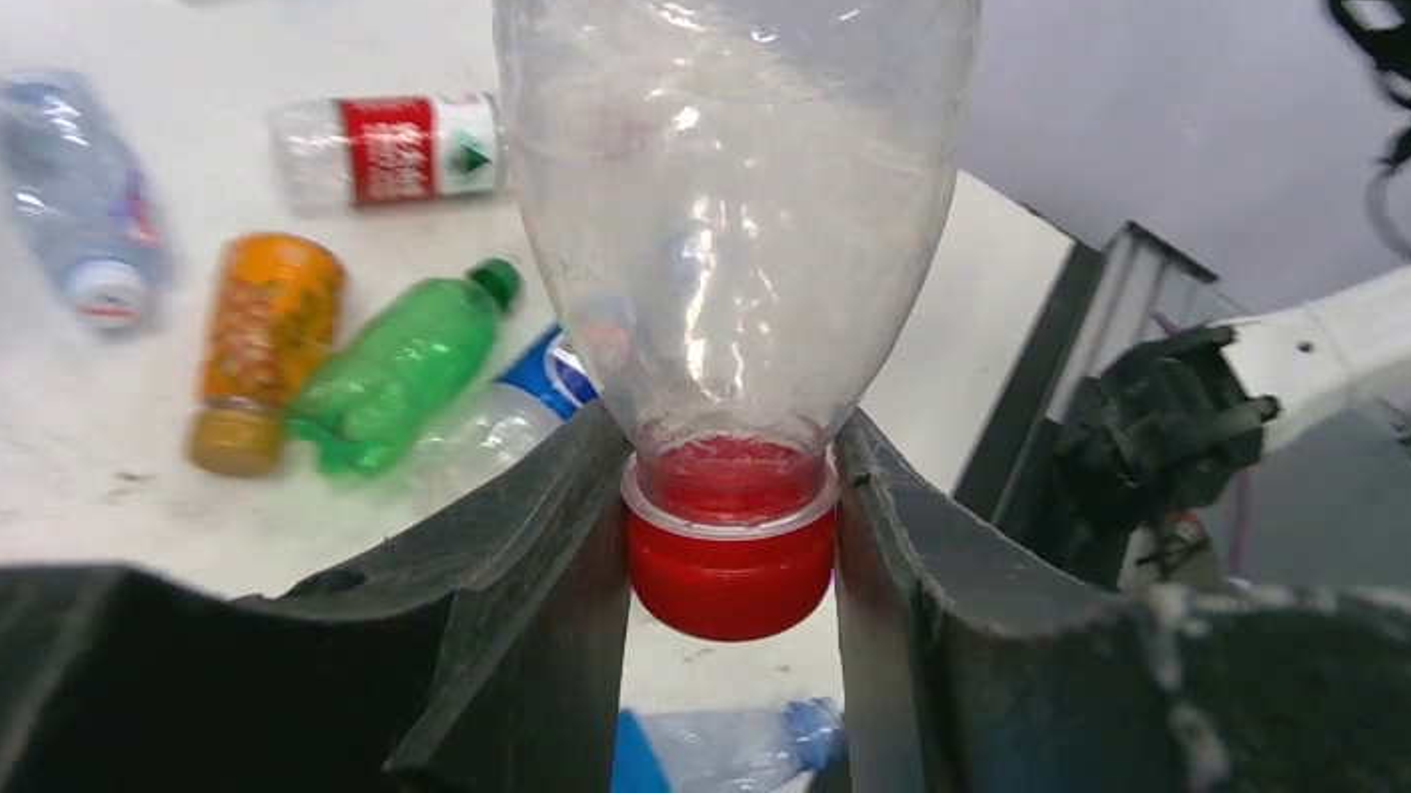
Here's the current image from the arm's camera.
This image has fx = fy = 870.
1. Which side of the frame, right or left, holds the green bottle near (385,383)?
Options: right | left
left
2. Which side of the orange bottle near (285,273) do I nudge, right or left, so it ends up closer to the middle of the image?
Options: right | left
left
